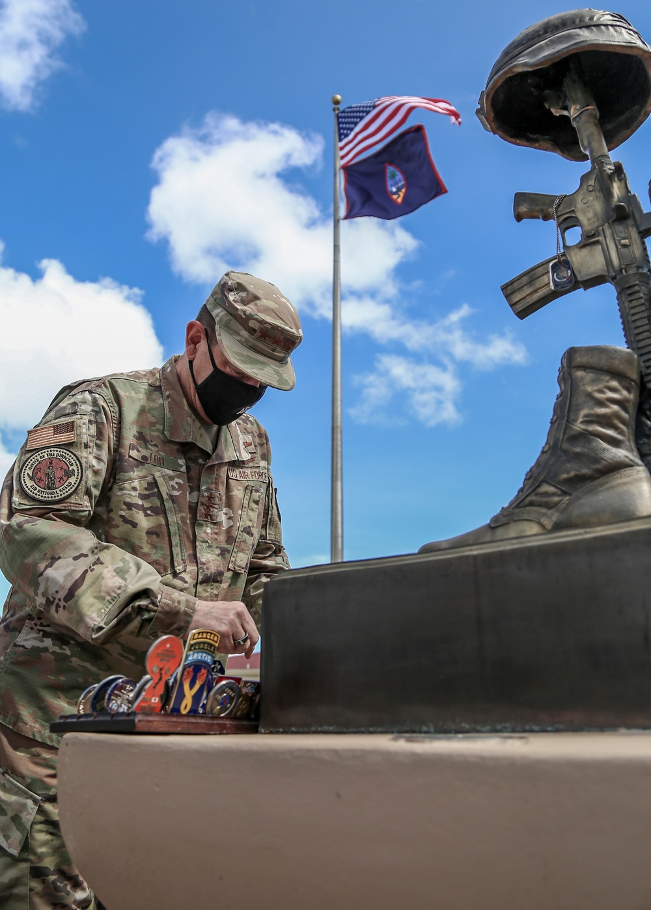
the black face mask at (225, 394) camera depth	1.98m
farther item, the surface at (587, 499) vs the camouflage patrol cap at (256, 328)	the camouflage patrol cap at (256, 328)
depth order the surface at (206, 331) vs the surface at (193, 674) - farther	the surface at (206, 331)
